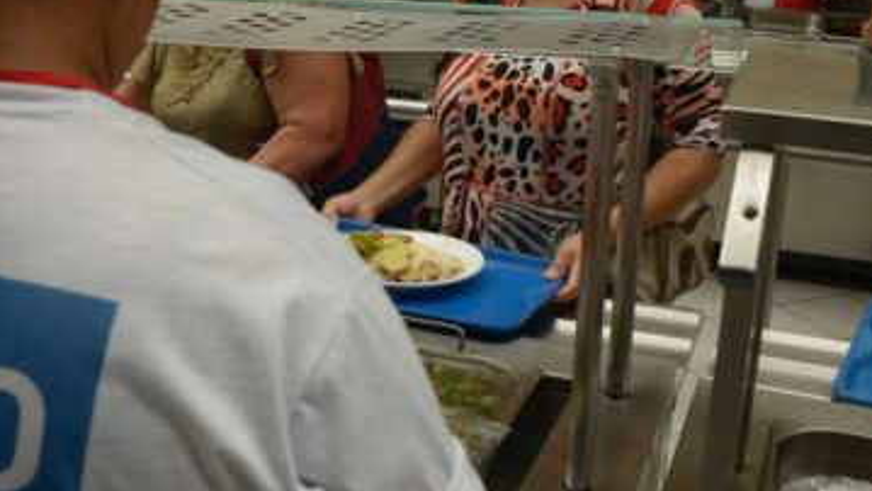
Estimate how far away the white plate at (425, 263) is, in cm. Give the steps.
Opposite edges: (354, 249), (484, 260)
True span ~ 17.3 cm
Apparent span = sqrt((484 - 354)**2 + (260 - 249)**2) = 130 px
Focal length ~ 1210 px
Distance = focal length * true span / apparent span = 1210 * 17.3 / 130 = 161.0 cm
